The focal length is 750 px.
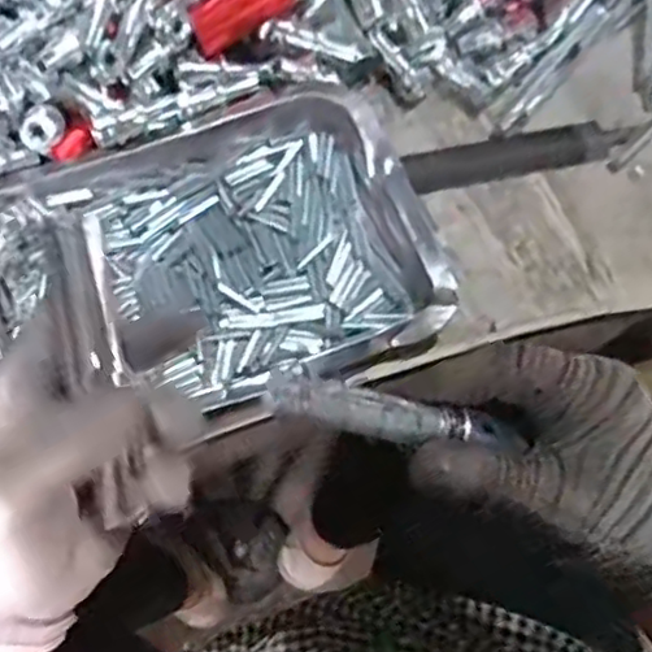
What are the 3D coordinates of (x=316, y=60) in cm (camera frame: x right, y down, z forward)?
(-1.1, -15.5, 48.8)

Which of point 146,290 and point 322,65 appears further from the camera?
point 322,65

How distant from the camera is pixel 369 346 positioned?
0.431 m

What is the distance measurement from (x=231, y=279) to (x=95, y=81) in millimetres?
142

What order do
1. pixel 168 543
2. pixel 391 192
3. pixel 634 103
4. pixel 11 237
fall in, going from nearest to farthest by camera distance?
1. pixel 11 237
2. pixel 391 192
3. pixel 634 103
4. pixel 168 543

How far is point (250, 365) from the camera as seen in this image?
42.7 centimetres

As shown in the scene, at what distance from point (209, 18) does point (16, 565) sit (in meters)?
0.375

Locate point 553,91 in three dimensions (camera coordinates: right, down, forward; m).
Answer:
(0.133, -0.139, 0.530)

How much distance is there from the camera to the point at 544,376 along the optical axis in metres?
0.312

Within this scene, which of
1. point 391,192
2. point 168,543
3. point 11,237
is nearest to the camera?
point 11,237

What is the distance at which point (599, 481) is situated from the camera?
0.304 m

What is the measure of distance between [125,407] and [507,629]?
0.342m

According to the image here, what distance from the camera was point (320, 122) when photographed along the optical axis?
0.491 metres

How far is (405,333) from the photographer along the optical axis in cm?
42.8

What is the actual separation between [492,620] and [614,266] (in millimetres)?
235

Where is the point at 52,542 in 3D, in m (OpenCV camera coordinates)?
(-0.102, 0.081, 0.262)

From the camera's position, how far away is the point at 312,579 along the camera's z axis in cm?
92.6

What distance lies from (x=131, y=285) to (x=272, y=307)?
8.3cm

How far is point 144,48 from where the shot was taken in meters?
0.460

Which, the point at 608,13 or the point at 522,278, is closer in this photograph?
the point at 522,278

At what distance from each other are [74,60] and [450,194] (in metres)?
0.237

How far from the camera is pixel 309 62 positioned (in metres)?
0.495

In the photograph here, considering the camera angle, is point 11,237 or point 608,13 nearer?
point 11,237
